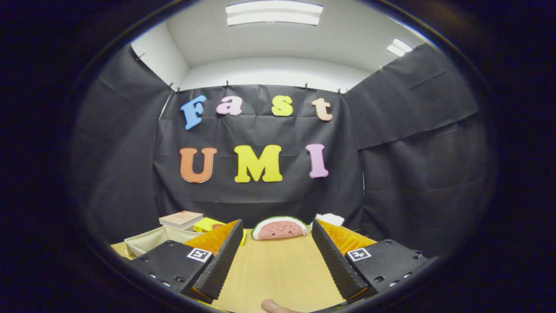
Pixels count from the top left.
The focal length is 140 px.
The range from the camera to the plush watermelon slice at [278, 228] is 63 cm.
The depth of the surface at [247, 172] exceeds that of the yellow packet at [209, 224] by 43 cm.
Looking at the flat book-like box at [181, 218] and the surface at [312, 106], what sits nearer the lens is the flat book-like box at [181, 218].
